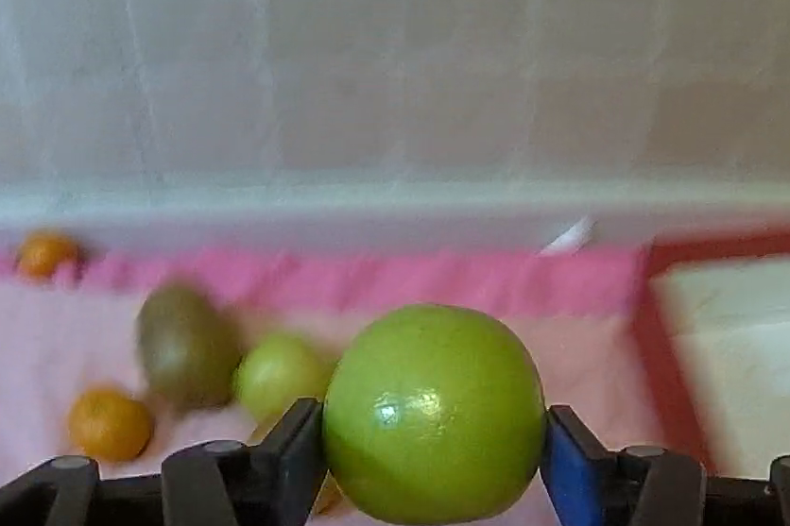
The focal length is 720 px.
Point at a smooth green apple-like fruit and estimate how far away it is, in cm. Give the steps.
Location: (435, 415)
Opposite edges: (323, 415), (542, 415)
Apparent span = 542 - 323 = 219 px
Physical span: about 4.0 cm
Distance = focal length * physical span / apparent span = 720 * 4.0 / 219 = 13.2 cm
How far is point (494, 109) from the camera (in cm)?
40.9
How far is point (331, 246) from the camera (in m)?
0.445
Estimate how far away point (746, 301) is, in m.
0.358
